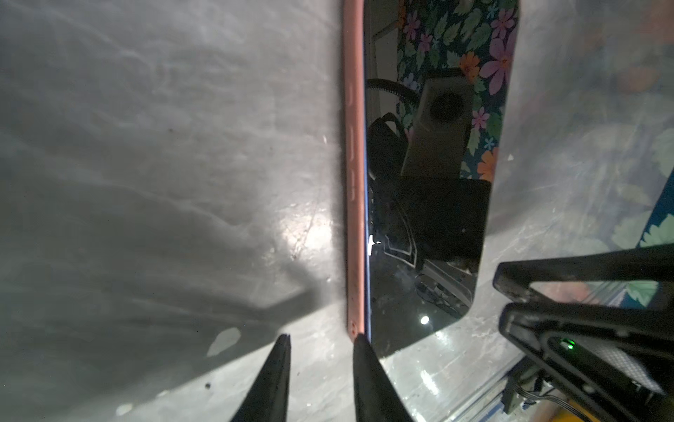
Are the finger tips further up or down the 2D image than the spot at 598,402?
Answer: Up
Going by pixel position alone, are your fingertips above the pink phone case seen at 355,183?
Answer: No
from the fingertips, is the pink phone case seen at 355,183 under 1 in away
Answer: No
